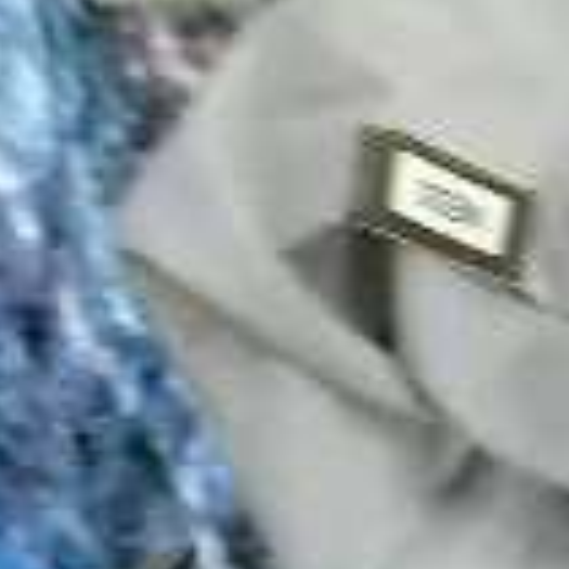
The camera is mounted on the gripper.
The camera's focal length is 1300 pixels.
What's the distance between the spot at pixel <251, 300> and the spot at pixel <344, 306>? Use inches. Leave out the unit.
0.8
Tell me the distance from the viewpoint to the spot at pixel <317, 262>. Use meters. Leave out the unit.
0.306
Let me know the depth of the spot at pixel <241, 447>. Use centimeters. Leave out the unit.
31.7
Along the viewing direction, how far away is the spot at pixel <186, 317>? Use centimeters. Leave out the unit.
31.5
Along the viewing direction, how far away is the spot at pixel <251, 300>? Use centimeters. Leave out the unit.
30.7
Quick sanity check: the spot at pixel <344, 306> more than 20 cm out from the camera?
yes
